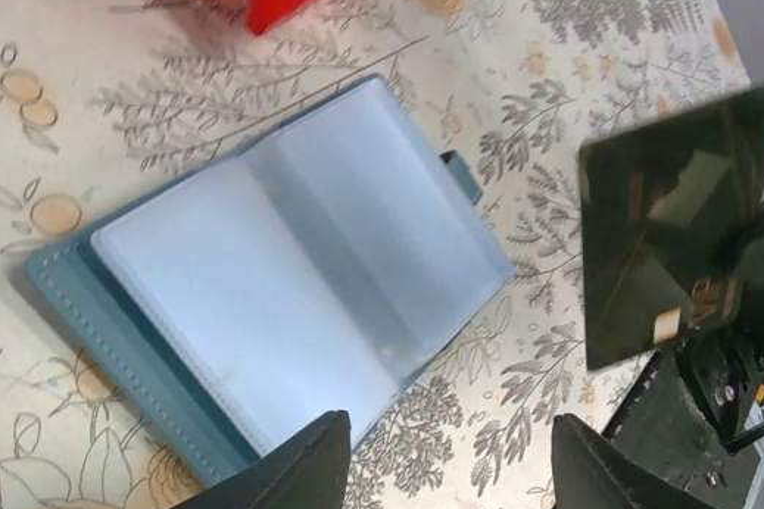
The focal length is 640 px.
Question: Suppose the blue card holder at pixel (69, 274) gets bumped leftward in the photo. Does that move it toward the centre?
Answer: no

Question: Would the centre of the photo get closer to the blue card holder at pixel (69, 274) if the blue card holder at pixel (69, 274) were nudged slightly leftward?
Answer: no

